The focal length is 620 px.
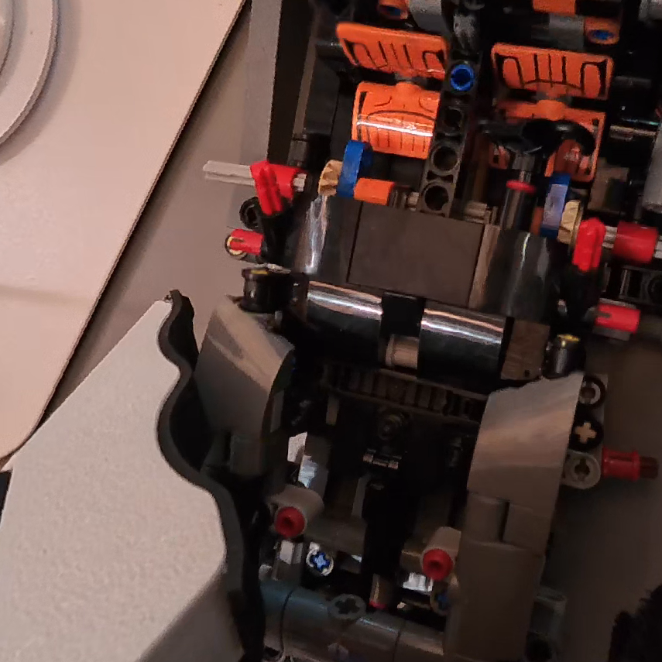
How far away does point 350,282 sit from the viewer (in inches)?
4.89

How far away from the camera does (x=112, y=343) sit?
0.20 meters

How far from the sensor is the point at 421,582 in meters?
0.13

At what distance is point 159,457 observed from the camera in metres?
0.09

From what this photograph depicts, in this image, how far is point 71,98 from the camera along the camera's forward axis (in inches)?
7.86

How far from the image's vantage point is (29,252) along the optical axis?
206mm

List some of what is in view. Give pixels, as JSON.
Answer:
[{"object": "lego model", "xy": [495, 166]}]

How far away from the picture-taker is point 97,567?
7.7cm
